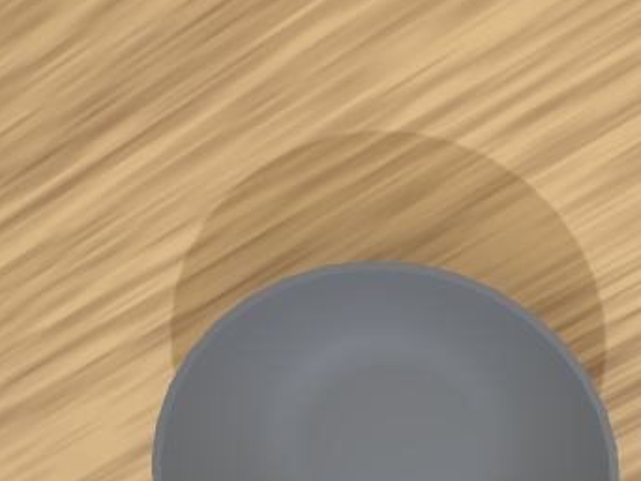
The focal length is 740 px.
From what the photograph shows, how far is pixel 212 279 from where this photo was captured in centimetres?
27.5

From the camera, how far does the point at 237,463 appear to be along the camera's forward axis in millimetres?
270

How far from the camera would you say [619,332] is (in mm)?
248

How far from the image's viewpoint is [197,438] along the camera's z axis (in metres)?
0.260

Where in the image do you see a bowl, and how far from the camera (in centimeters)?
(385,476), 26.8 centimeters

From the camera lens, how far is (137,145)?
0.895 feet

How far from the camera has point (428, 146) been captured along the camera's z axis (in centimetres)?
25.3
